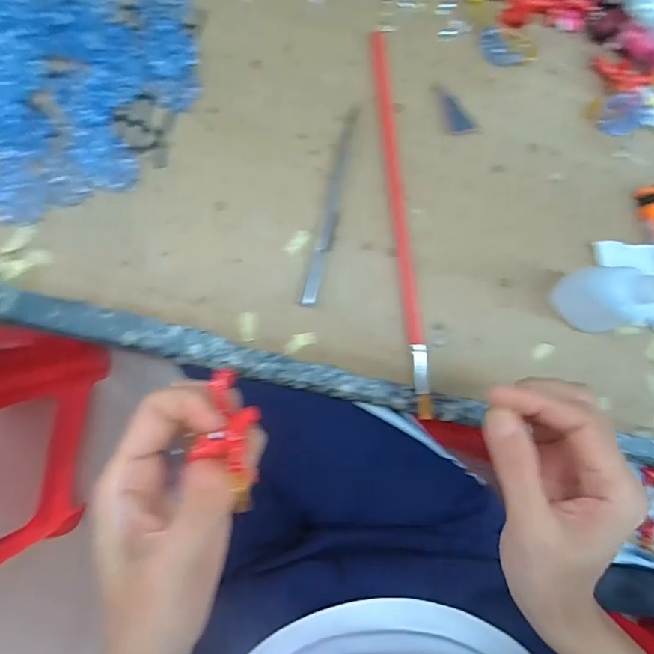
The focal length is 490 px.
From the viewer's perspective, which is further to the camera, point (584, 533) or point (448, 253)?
point (448, 253)

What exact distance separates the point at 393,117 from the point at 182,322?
19.7 cm

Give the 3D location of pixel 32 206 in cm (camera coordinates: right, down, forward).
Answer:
(-17.9, -7.3, 29.7)

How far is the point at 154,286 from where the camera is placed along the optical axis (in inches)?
12.16

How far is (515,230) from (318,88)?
0.167 m

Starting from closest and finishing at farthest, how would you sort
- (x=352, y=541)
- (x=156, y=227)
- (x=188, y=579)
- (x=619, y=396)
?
(x=188, y=579) < (x=156, y=227) < (x=619, y=396) < (x=352, y=541)

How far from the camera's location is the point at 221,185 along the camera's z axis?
32.0 centimetres

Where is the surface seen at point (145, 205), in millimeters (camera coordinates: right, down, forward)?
(-116, -78, 311)

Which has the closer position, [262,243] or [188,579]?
[188,579]

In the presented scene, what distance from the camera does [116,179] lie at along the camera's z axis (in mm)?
301

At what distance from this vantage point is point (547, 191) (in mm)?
345

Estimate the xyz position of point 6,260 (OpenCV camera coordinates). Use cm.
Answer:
(-19.8, -4.1, 30.1)

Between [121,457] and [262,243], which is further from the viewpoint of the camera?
[262,243]

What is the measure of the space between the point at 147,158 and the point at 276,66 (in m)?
0.105

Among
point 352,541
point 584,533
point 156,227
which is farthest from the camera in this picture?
point 352,541

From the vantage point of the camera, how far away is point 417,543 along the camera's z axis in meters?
0.408

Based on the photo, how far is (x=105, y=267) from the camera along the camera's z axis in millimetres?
305

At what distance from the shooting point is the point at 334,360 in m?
0.324

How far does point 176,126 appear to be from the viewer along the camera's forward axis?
0.317 meters

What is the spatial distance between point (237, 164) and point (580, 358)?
0.275m

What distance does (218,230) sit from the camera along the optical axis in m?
0.319

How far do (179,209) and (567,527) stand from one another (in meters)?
0.283

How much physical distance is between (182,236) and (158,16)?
14.2cm
